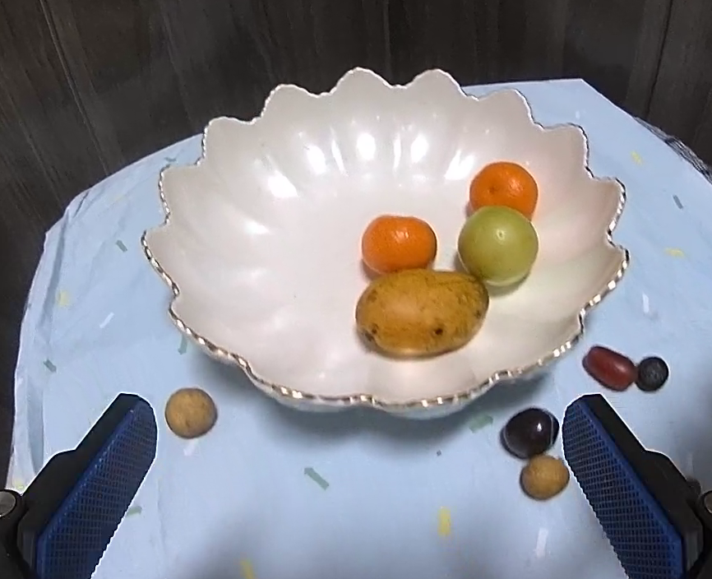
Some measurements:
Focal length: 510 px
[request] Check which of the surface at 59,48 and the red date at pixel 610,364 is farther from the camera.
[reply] surface at 59,48
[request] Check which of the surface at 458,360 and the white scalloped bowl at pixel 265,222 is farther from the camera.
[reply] white scalloped bowl at pixel 265,222
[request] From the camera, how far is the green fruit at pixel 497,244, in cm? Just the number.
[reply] 27.7
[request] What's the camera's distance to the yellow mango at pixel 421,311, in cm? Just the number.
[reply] 25.9
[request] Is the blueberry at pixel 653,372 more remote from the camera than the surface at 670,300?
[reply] no
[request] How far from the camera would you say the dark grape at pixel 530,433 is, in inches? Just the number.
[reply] 9.0
